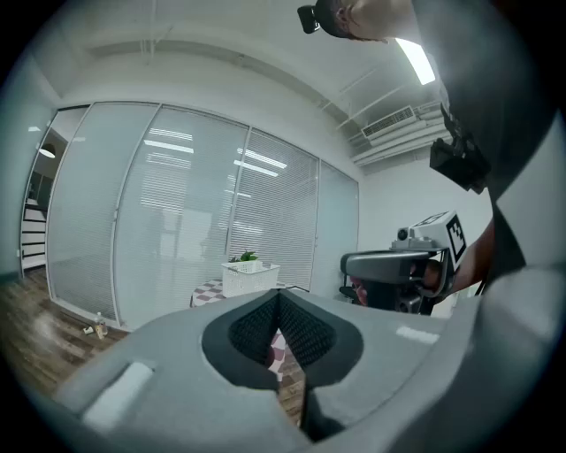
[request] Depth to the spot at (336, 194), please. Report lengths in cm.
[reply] 206.9 cm
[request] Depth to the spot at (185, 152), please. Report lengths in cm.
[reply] 106.9 cm
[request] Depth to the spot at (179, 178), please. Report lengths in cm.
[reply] 105.2 cm
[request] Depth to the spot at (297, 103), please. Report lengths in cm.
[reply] 181.4 cm
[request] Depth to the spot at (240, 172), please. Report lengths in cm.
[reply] 132.6 cm
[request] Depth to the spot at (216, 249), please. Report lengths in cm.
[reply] 120.1 cm
